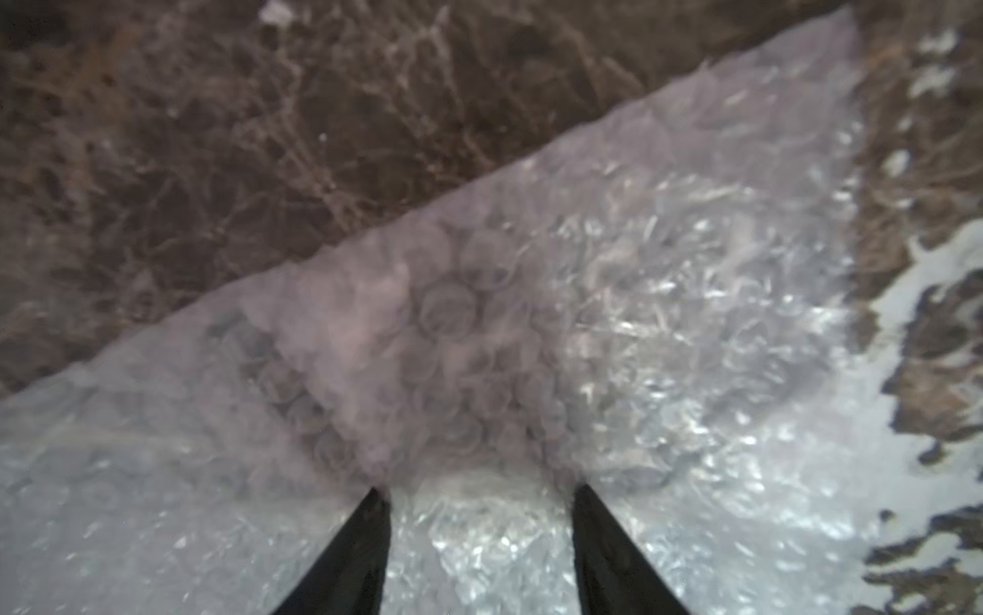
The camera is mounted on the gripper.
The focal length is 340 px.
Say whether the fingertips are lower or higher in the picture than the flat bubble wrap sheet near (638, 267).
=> Lower
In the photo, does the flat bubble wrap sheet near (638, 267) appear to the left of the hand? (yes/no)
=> No
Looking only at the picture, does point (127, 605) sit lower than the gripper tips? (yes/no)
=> Yes
